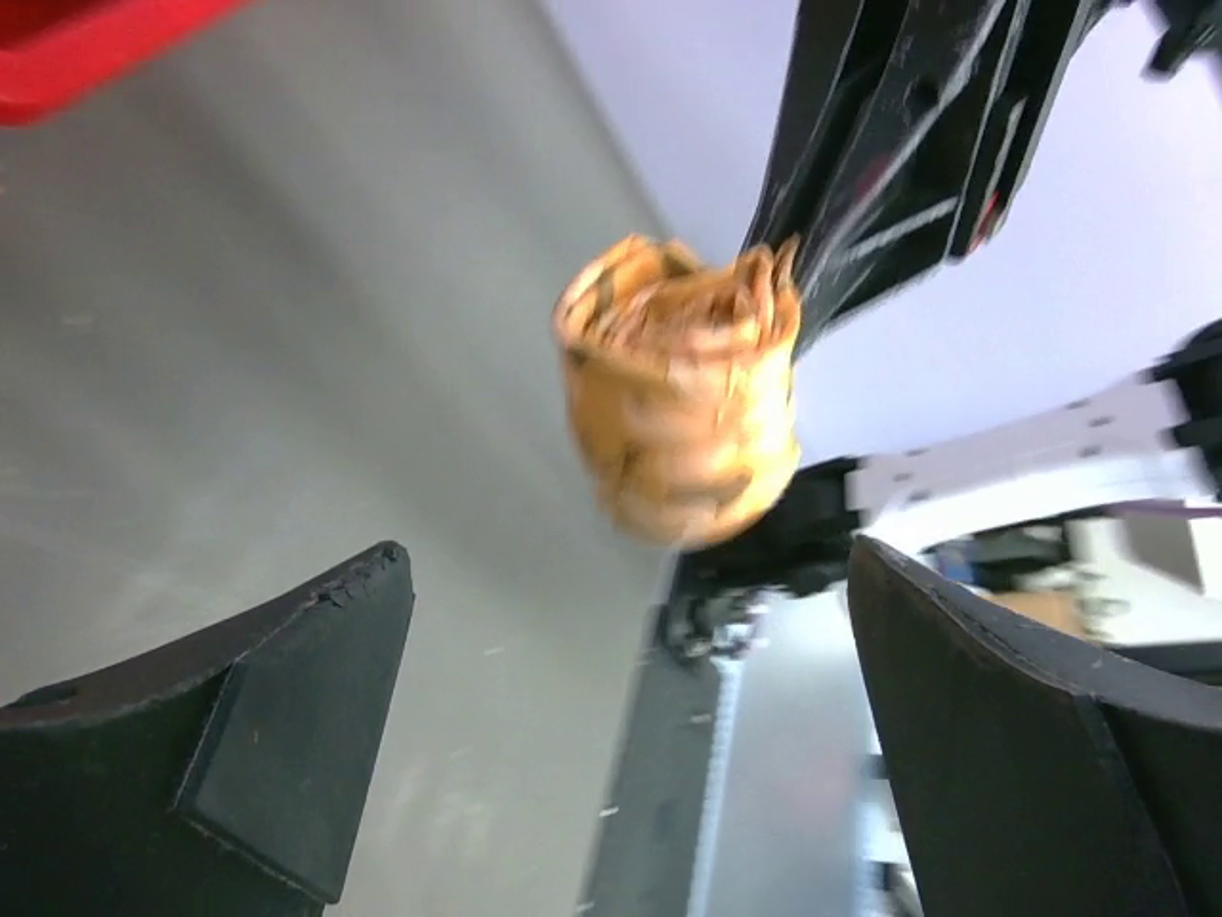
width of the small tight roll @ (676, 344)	5.2 cm.
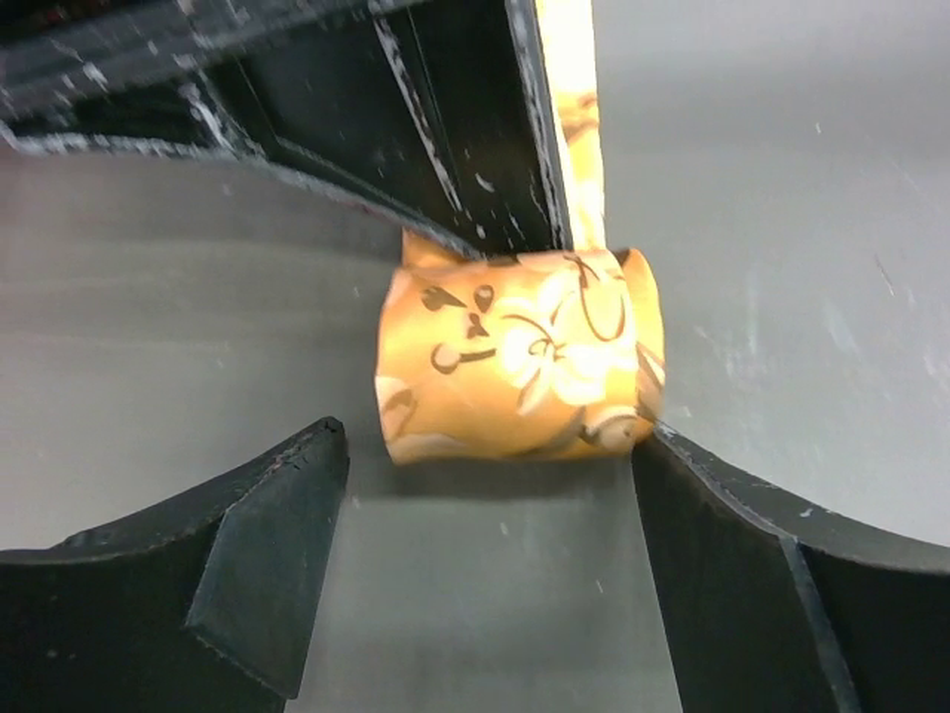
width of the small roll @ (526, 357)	5.8 cm.
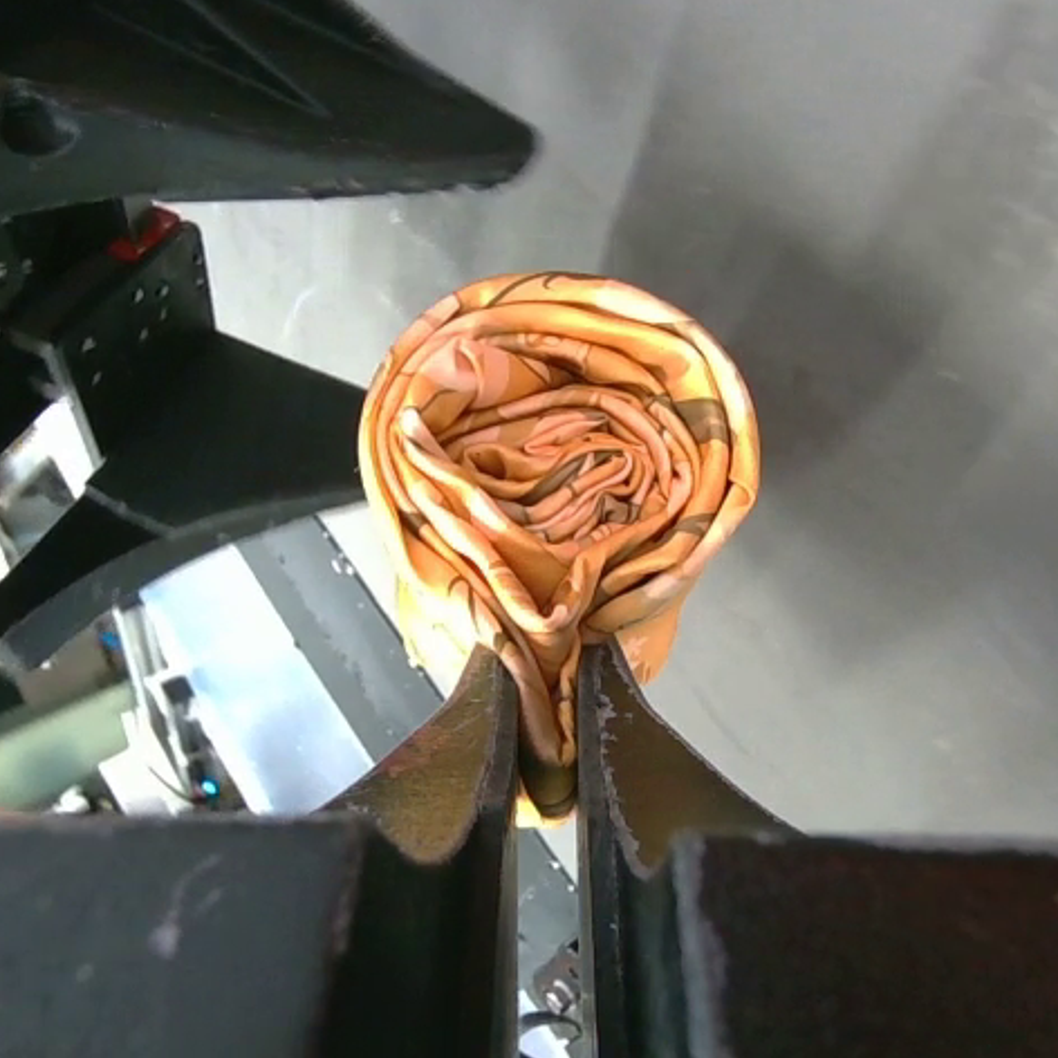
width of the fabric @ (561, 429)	5.8 cm.
